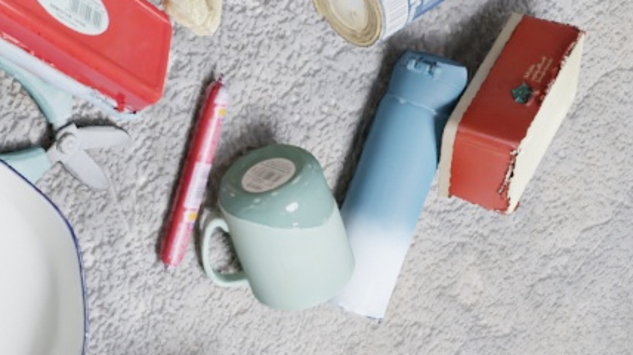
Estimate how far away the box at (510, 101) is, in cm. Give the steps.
Edge pixels: (559, 22), (463, 201)
Physical size across the view ~ 16.7 cm
Size in pixels = sqrt((559 - 463)**2 + (201 - 22)**2) = 203 px
Focal length ~ 1360 px
Depth = focal length * physical size / size in pixels = 1360 * 16.7 / 203 = 111.9 cm
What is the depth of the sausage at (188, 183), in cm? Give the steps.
Edge pixels: (223, 81), (167, 268)
Physical size across the view ~ 14.5 cm
Size in pixels = sqrt((223 - 167)**2 + (268 - 81)**2) = 195 px
Depth = focal length * physical size / size in pixels = 1360 * 14.5 / 195 = 101.1 cm
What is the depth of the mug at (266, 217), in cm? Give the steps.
Edge pixels: (275, 143), (275, 310)
Physical size across the view ~ 12.7 cm
Size in pixels = 310 - 143 = 167 px
Depth = focal length * physical size / size in pixels = 1360 * 12.7 / 167 = 103.4 cm
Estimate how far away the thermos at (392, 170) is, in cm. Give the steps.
Edge pixels: (435, 55), (342, 310)
Physical size across the view ~ 22.1 cm
Size in pixels = sqrt((435 - 342)**2 + (310 - 55)**2) = 271 px
Depth = focal length * physical size / size in pixels = 1360 * 22.1 / 271 = 110.9 cm
